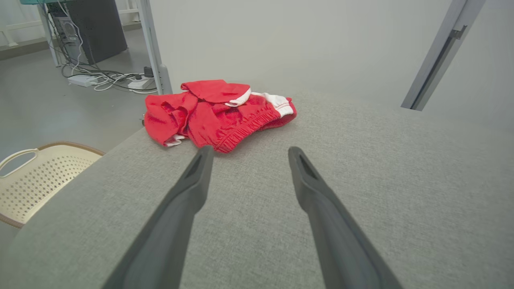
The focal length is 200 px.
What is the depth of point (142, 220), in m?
0.182
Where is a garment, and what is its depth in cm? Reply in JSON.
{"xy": [213, 114], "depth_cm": 26.5}
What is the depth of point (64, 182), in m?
0.599
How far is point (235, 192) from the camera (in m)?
0.202
